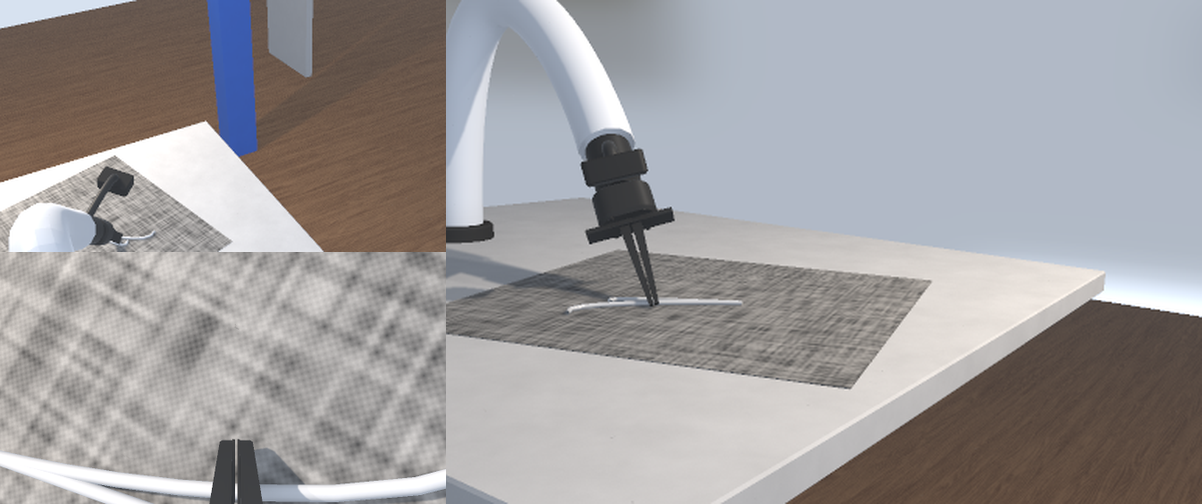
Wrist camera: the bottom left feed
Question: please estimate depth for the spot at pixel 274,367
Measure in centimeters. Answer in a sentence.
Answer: The estimated depth of the spot at pixel 274,367 from the camera is 12.9 centimetres.

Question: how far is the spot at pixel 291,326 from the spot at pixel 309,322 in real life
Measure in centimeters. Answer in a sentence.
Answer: The vector from the spot at pixel 309,322 to the spot at pixel 291,326 has a length of 0.6 centimetres.

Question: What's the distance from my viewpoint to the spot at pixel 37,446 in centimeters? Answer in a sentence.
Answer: From the viewpoint of this photo, the spot at pixel 37,446 is 14.9 centimetres away.

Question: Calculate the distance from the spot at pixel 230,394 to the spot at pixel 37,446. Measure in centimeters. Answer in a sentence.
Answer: The segment joining the spot at pixel 230,394 and the spot at pixel 37,446 has a length of 7.2 centimetres.

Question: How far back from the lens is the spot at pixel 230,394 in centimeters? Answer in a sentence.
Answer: The camera is separated from the spot at pixel 230,394 by 13.1 centimetres.

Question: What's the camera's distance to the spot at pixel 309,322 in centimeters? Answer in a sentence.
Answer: The estimated depth of the spot at pixel 309,322 from the camera is 12.9 centimetres.

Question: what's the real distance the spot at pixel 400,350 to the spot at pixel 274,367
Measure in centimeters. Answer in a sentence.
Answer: The spot at pixel 274,367 lies at a distance from the spot at pixel 400,350 of about 3.7 centimetres.

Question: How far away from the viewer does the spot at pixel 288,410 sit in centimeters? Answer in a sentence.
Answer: The picture puts the spot at pixel 288,410 at a depth of 12.5 centimetres.

